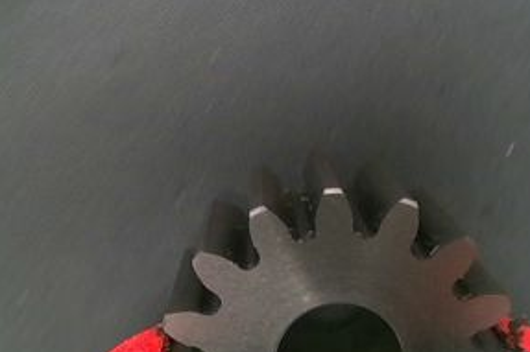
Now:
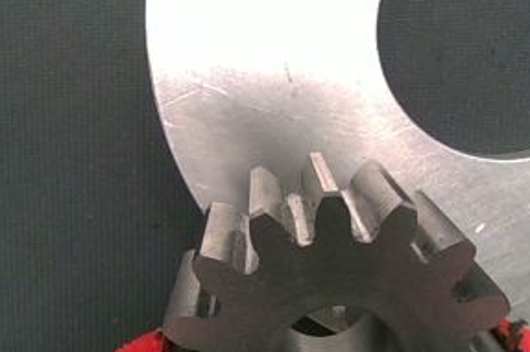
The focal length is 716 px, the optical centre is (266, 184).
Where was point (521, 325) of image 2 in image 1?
on the gripper
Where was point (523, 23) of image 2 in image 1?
out of view
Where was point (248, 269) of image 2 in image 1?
moved
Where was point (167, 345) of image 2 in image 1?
on the gripper
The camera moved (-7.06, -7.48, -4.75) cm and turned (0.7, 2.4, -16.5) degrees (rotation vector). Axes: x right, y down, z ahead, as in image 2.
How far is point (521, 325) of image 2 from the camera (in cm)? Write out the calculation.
In image 1: it moves with the camera, so can't triangulate
Depth by eye: about 9.0 cm
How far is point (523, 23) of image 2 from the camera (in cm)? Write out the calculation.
In image 1: out of view, so can't triangulate
Depth by eye: about 14.0 cm
